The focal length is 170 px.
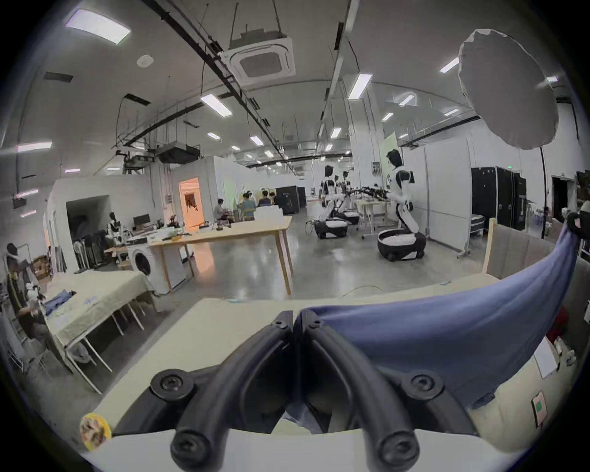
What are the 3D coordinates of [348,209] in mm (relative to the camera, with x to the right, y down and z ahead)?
(1493, -765, 4779)

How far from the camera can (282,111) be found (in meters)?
6.44

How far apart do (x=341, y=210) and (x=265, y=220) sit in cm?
347.9

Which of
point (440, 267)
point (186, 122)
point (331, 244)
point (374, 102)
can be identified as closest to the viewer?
point (440, 267)

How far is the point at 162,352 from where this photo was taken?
52.7 cm

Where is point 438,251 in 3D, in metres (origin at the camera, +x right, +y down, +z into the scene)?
(2.282, 0.237, 2.178)

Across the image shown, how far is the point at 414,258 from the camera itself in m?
2.13

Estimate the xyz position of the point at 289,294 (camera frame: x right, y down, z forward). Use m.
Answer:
(-0.058, 0.621, 1.809)

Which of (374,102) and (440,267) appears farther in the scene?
(374,102)

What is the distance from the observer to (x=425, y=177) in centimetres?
253.8

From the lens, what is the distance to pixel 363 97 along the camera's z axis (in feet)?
14.39

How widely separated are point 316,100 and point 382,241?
6.50 metres

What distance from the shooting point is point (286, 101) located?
5.71 metres

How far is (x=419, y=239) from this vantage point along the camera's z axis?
202.1cm

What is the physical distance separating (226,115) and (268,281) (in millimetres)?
4233

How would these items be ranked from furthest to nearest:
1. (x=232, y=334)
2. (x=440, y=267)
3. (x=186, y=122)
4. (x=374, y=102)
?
(x=186, y=122) > (x=374, y=102) > (x=440, y=267) > (x=232, y=334)

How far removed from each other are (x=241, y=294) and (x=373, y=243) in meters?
2.42

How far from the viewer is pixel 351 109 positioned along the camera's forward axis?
4.61m

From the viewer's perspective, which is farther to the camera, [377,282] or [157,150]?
[157,150]

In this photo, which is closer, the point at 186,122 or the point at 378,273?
the point at 378,273

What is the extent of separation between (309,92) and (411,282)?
22.610 ft

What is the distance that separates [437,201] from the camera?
2342mm

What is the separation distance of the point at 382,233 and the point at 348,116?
187.35 inches
